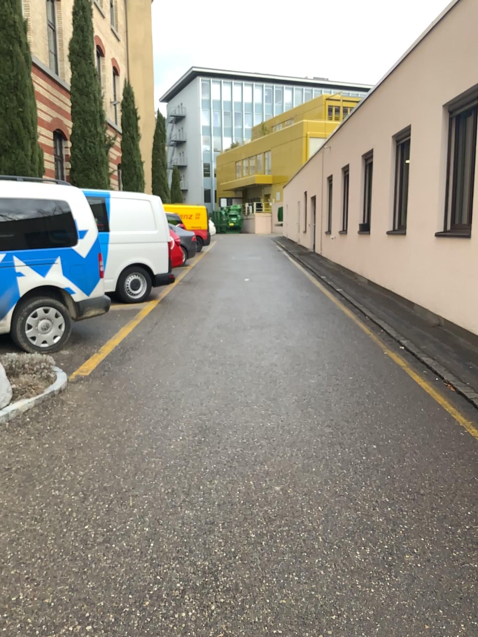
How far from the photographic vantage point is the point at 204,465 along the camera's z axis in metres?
3.29

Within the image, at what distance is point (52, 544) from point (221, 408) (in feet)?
6.32

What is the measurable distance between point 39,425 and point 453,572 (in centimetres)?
281

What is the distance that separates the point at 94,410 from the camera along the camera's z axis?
4152mm

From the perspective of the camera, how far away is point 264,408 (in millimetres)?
4219

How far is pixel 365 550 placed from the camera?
8.20ft

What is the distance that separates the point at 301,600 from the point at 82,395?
2818mm

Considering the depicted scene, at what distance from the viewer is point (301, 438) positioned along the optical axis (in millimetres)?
3689

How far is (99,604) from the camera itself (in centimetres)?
212

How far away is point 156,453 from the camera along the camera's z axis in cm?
344

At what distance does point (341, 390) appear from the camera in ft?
15.0

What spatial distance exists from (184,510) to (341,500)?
0.86 m

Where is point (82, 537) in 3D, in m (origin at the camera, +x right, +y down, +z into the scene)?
(-0.74, 1.08, 2.54)

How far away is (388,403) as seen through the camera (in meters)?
4.36

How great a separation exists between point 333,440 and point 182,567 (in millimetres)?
1611

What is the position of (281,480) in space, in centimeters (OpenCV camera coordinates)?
(25, 99, 312)

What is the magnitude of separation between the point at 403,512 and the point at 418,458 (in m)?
0.72

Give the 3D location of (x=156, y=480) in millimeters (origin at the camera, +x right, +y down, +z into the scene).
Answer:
(-471, 981, 3090)
